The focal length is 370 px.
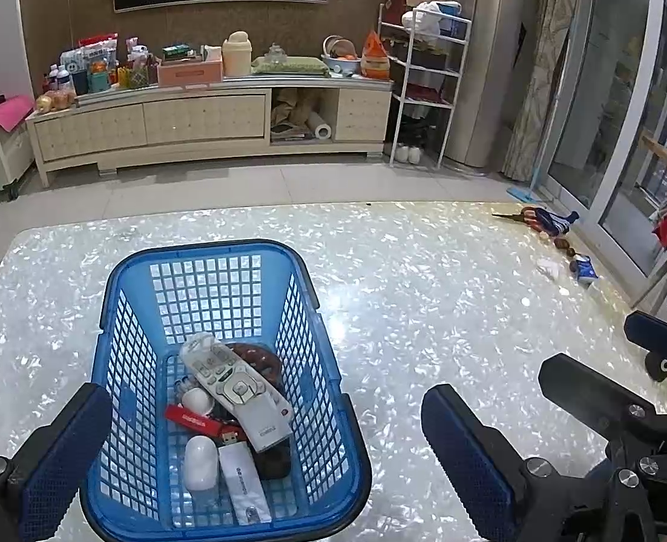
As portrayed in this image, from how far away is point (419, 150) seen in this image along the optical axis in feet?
6.341

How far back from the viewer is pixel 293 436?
1.151ft

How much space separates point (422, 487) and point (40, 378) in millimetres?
462

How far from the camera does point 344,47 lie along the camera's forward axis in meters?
1.684

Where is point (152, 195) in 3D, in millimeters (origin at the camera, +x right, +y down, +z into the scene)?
(-786, -342, 1476)

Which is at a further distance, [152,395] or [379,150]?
[379,150]

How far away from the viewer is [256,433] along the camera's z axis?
298mm

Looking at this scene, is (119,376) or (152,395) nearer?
(119,376)

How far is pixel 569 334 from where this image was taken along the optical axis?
1.733 ft

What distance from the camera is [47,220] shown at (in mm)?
1280

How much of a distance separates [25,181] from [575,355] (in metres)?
2.366

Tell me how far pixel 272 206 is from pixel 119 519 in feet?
1.852

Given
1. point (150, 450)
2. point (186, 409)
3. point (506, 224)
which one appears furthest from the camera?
point (506, 224)

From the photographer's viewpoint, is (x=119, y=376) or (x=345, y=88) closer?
(x=119, y=376)

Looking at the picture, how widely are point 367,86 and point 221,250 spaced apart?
1586 millimetres

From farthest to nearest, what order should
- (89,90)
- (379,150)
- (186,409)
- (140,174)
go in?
(379,150)
(140,174)
(89,90)
(186,409)

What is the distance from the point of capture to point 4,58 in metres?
1.141

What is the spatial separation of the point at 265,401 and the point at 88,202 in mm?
1554

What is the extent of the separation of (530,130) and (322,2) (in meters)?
1.325

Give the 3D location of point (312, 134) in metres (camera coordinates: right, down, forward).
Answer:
(-0.092, -0.710, 1.842)

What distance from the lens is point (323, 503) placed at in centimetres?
25.8

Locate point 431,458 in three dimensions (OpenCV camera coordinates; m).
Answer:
(0.114, 0.200, 0.359)

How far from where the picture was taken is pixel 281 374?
39.3cm
